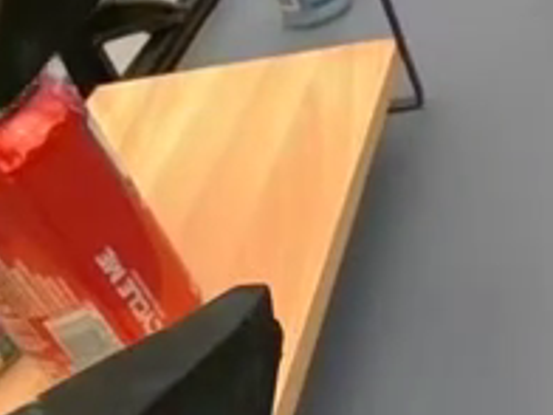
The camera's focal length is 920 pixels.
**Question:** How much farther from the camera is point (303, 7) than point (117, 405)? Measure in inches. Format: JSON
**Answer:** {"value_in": 22.5}

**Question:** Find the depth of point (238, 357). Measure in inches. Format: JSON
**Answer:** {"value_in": 3.7}

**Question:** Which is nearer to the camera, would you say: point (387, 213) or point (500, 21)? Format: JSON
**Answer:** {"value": "point (387, 213)"}

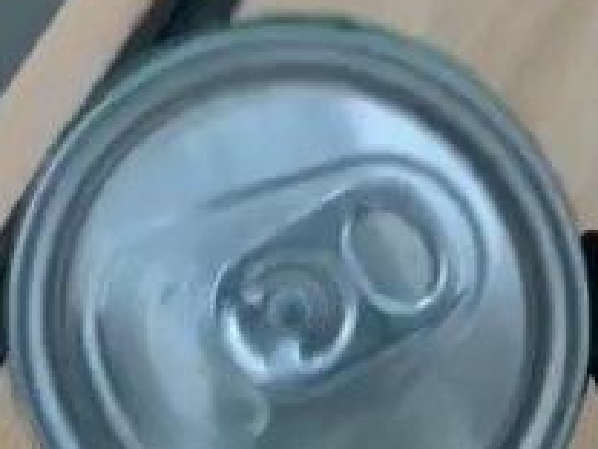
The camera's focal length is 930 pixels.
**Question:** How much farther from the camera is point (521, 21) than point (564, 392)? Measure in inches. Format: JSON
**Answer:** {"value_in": 4.2}

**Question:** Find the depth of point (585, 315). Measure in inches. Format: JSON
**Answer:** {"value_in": 3.9}

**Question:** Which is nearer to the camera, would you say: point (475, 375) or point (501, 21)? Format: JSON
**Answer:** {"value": "point (475, 375)"}

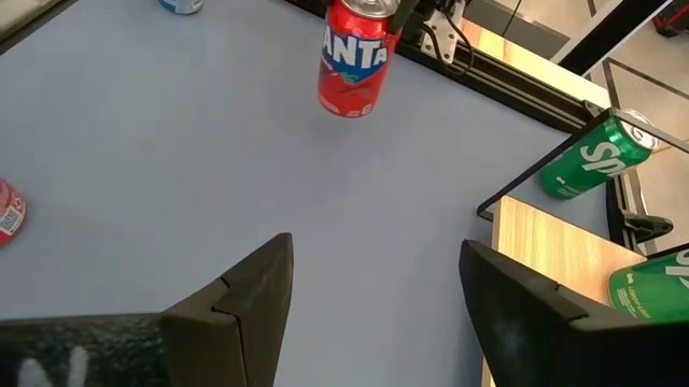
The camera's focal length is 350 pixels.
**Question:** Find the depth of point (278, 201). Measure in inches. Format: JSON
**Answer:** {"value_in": 13.9}

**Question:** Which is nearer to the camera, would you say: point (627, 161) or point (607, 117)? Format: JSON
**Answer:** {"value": "point (607, 117)"}

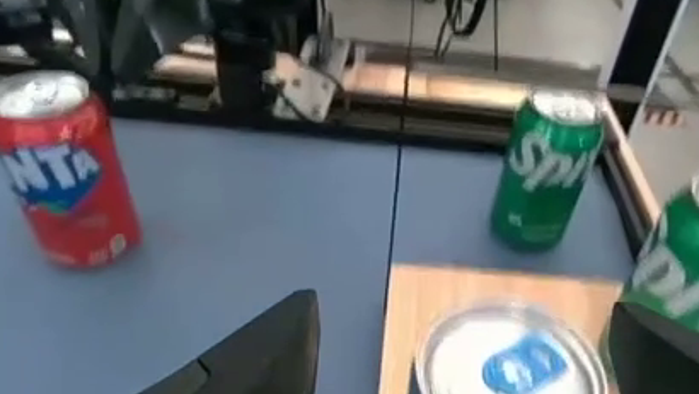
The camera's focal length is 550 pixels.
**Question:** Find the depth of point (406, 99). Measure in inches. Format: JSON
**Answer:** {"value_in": 23.2}

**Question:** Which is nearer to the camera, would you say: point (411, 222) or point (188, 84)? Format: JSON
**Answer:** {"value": "point (411, 222)"}

